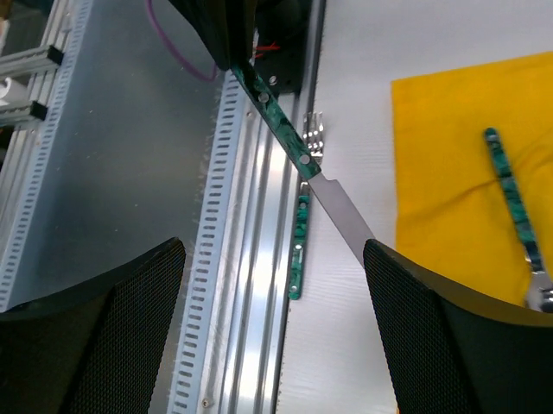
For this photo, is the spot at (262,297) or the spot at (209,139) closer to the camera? spot at (262,297)
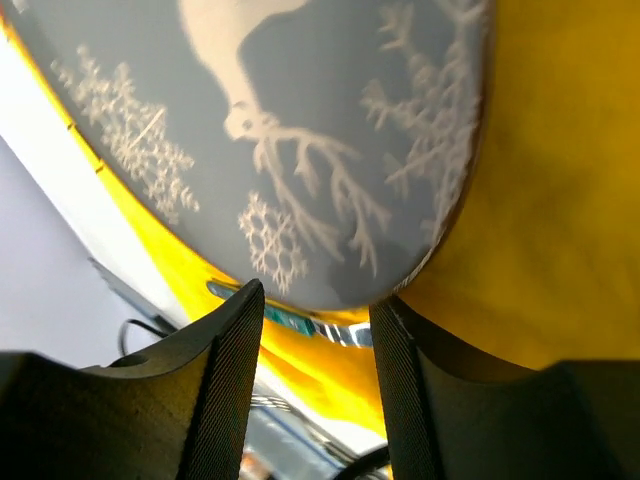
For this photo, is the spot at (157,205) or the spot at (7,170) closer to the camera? spot at (157,205)
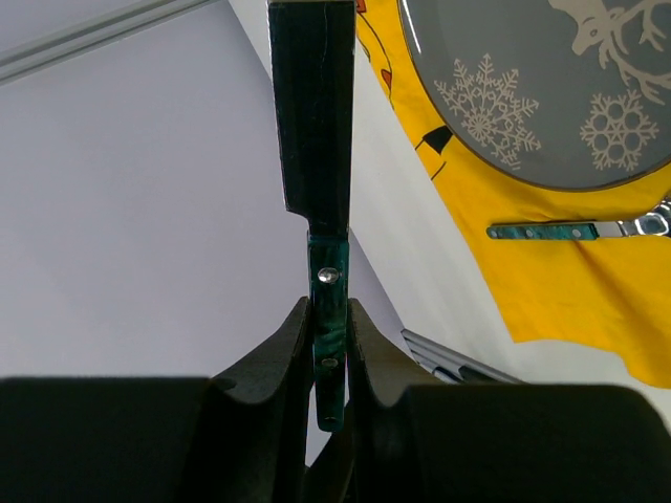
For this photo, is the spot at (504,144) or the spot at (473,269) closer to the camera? spot at (504,144)
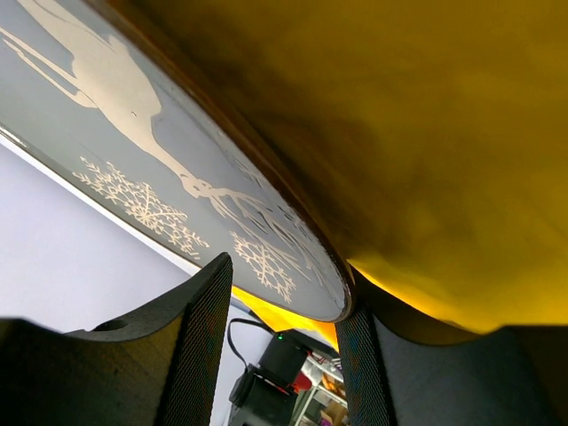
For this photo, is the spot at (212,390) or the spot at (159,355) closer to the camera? spot at (159,355)
